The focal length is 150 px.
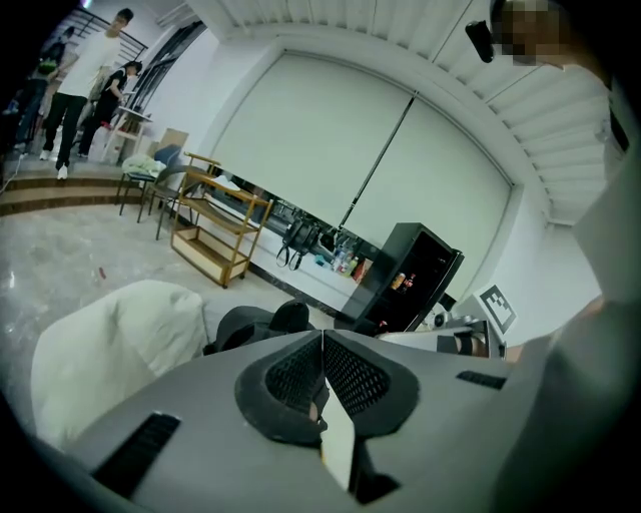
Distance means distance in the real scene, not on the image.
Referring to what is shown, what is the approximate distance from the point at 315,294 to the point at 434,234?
105.0 centimetres

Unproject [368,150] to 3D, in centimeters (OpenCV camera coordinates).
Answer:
(43.4, -98.0, 123.8)

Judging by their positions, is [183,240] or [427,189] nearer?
[183,240]

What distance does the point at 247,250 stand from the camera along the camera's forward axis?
132.9 centimetres

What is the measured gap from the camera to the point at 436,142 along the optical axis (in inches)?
44.65

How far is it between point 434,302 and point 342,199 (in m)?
1.12

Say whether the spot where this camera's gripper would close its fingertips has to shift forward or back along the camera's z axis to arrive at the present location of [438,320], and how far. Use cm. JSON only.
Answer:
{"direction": "forward", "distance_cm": 6.6}

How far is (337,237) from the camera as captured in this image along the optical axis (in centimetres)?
149.3

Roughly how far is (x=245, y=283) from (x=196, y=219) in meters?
0.77

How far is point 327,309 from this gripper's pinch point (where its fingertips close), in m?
1.37

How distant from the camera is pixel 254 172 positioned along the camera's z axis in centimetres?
137.2

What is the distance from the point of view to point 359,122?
1181 mm

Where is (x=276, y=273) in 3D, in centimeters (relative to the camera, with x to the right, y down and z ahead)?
(-41.4, 17.1, 135.3)

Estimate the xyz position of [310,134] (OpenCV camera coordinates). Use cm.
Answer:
(-10.8, -116.5, 124.9)

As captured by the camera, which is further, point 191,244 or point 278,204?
point 278,204

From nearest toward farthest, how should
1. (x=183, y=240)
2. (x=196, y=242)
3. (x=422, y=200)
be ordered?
(x=183, y=240), (x=196, y=242), (x=422, y=200)

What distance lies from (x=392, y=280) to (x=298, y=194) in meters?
1.11

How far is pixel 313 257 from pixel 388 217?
2.635 feet

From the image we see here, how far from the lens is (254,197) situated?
0.83 meters

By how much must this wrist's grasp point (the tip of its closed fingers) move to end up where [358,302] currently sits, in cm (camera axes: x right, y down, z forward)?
(26.7, 31.2, 100.4)

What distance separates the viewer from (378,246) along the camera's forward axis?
1415 millimetres

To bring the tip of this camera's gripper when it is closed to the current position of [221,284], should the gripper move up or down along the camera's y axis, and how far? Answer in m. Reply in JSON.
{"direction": "down", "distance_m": 0.163}

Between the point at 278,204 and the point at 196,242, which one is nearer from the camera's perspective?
the point at 196,242

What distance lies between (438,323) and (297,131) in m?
1.75

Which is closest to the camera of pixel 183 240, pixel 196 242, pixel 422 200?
pixel 183 240

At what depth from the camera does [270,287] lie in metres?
1.35

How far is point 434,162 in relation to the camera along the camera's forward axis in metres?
1.19
